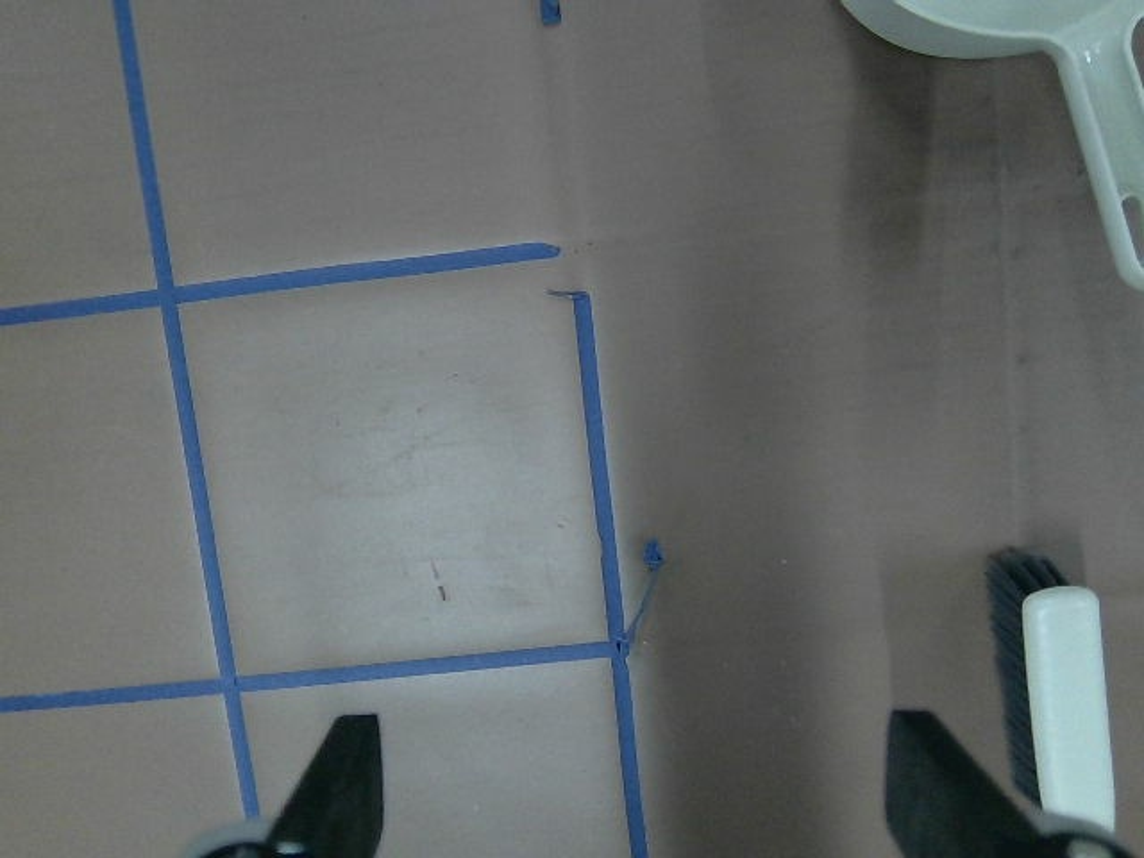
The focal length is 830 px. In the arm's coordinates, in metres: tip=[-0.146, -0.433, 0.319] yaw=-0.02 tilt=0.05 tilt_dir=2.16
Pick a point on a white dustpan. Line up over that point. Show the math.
White dustpan: pixel (1085, 34)
Where the gripper would land: (619, 491)
Error right in the image ≈ 0.230 m
Error up in the image ≈ 0.230 m
Image right, in the arm's axes = (cos(yaw), sin(yaw)) = (cos(-0.02), sin(-0.02)) = (1.000, -0.020)
Image up, in the arm's axes = (-sin(yaw), cos(yaw)) = (0.020, 1.000)
Move = error right × image right + error up × image up = 0.230 × (1.000, -0.020) + 0.230 × (0.020, 1.000) = (0.235, 0.225) m
Target = tip + move = (-0.146, -0.433) + (0.235, 0.225) = (0.089, -0.208) m
Length of the move = √(0.235² + 0.225²) = 0.325 m
Lined up before the move (within 0.02 m)? 0.325 ≥ 0.02, so no
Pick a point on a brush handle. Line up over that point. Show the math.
Brush handle: pixel (1059, 615)
Where the gripper would land: (619, 491)
Error right in the image ≈ 0.226 m
Error up in the image ≈ -0.060 m
Image right, in the arm's axes = (cos(yaw), sin(yaw)) = (cos(-0.02), sin(-0.02)) = (1.000, -0.020)
Image up, in the arm's axes = (-sin(yaw), cos(yaw)) = (0.020, 1.000)
Move = error right × image right + error up × image up = 0.226 × (1.000, -0.020) + (-0.060) × (0.020, 1.000) = (0.225, -0.065) m
Target = tip + move = (-0.146, -0.433) + (0.225, -0.065) = (0.079, -0.498) m
Length of the move = √(0.225² + (-0.065)²) = 0.234 m
Lined up before the move (within 0.02 m)? 0.234 ≥ 0.02, so no
